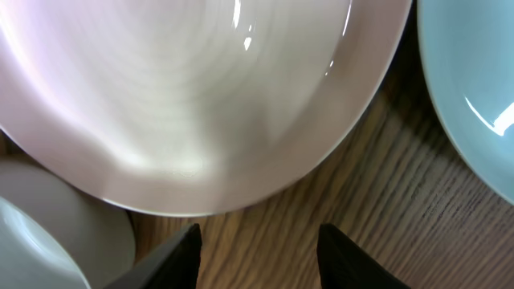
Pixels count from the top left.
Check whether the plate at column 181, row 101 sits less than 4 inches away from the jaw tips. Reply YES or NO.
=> YES
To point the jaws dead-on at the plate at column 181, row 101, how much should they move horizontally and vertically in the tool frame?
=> left by 1.4 inches, then up by 1.5 inches
